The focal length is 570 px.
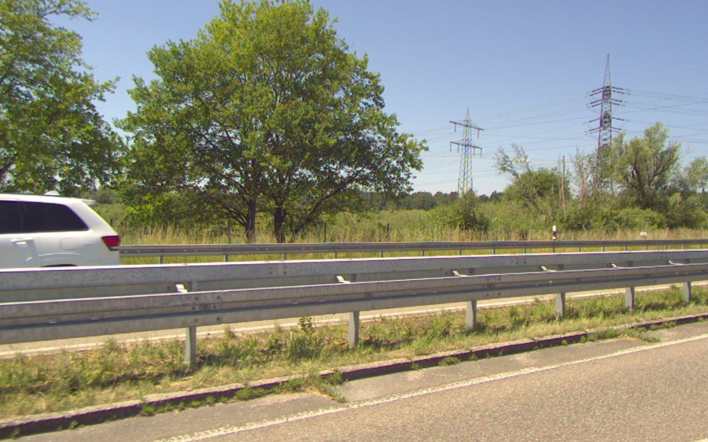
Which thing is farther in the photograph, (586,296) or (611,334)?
(586,296)

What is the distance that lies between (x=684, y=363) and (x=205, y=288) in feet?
16.4

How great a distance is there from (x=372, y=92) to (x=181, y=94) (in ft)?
32.9

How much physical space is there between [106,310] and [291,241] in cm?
1322

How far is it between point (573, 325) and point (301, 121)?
715 inches

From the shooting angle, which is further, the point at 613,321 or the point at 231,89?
the point at 231,89

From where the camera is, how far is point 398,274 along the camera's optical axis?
7.54m

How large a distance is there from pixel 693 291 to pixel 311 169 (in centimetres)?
1937

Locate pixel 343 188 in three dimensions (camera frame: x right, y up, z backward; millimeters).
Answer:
(-687, 1831, -33107)

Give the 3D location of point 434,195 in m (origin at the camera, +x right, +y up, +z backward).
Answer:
(5.20, 1.64, -38.18)

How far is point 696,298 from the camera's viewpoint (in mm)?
10873

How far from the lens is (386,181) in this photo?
1221 inches

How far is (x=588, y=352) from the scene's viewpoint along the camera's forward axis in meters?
6.74

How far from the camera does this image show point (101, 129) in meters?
21.0

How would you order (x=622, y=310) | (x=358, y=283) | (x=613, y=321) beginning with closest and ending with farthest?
(x=358, y=283) → (x=613, y=321) → (x=622, y=310)

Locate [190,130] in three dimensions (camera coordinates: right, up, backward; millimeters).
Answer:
(-7214, 3846, -24425)

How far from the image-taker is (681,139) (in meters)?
59.9

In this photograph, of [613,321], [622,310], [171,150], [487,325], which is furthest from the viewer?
[171,150]

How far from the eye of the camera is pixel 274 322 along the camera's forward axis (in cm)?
697

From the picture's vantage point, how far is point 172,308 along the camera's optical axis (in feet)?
16.4

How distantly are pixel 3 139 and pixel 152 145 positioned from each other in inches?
230

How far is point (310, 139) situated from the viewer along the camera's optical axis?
22838mm
